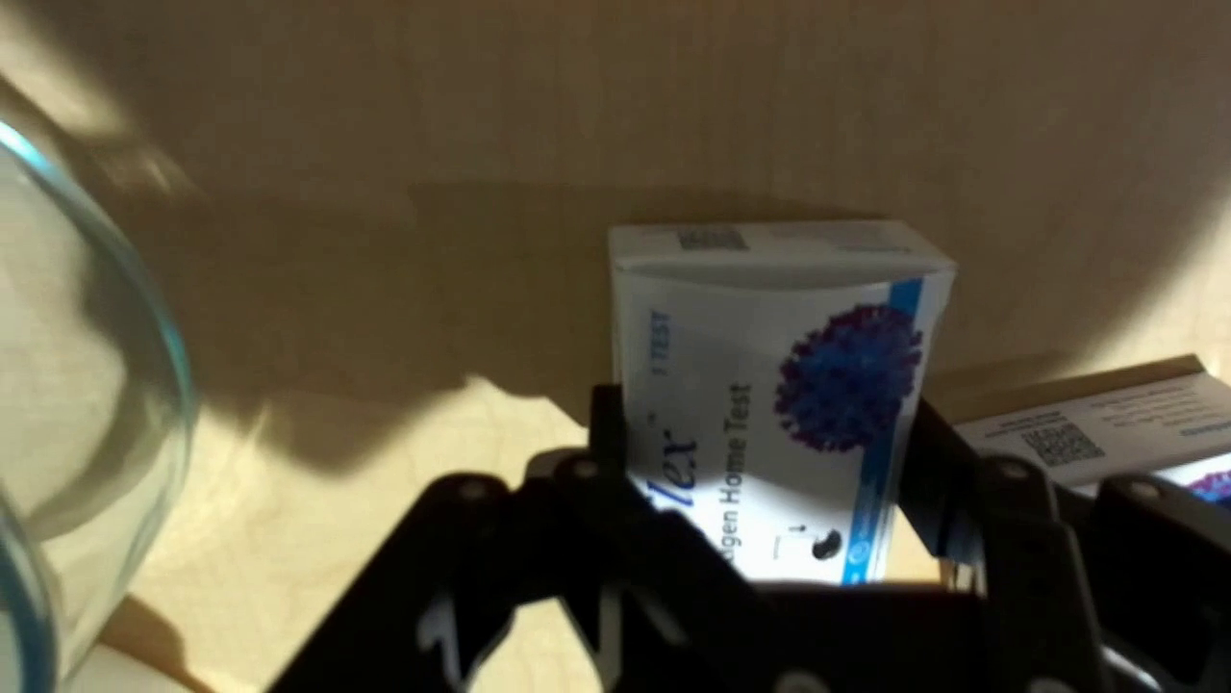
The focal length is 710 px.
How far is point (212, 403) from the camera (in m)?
0.175
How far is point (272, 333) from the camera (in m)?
0.167
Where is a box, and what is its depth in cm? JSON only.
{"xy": [780, 314], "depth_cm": 12.7}
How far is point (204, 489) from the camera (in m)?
0.186
